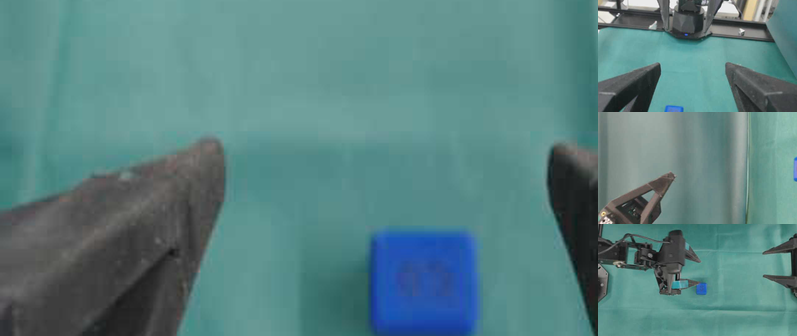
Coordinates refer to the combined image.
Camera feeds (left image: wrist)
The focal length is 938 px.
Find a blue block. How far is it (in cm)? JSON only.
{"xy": [424, 285], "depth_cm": 33.6}
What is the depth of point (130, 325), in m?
0.134
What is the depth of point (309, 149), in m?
0.397
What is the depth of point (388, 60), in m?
0.410
